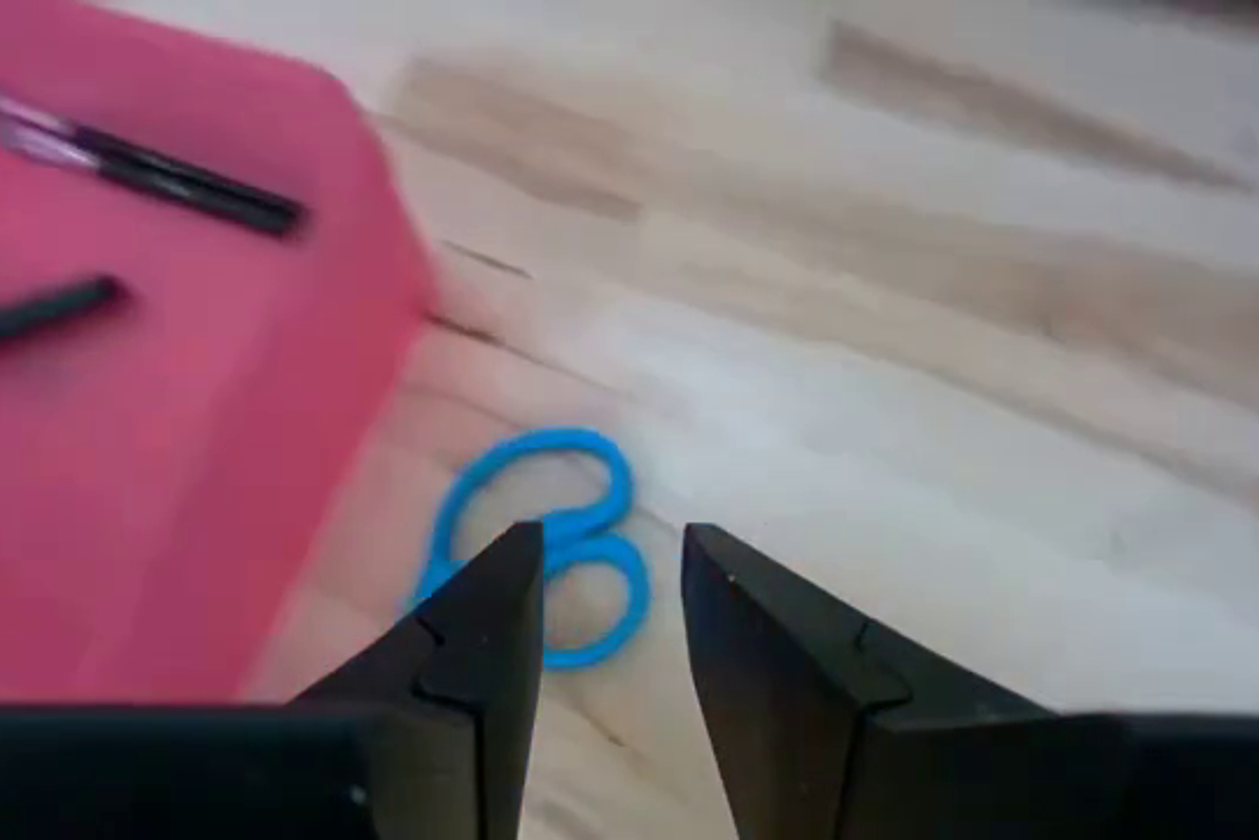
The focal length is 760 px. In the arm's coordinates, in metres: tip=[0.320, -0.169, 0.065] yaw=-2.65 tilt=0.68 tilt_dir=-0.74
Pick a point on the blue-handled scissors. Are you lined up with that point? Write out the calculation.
Blue-handled scissors: pixel (581, 540)
Where the gripper would land if lowered vertically: (672, 585)
Gap right in the picture ≈ -0.022 m
Gap up in the picture ≈ 0.010 m
Picture right, in the arm's axes = (cos(yaw), sin(yaw)) = (cos(-2.65), sin(-2.65)) = (-0.882, -0.472)
Picture up, in the arm's axes = (-sin(yaw), cos(yaw)) = (0.472, -0.882)
Move = gap right × picture right + gap up × picture up = -0.022 × (-0.882, -0.472) + 0.010 × (0.472, -0.882) = (0.024, 0.002) m
Goal = tip + move = (0.320, -0.169) + (0.024, 0.002) = (0.344, -0.167) m
Distance to move = √(0.024² + 0.002²) = 0.024 m
Lined up (within 0.02 m)? 0.024 ≥ 0.02, so no
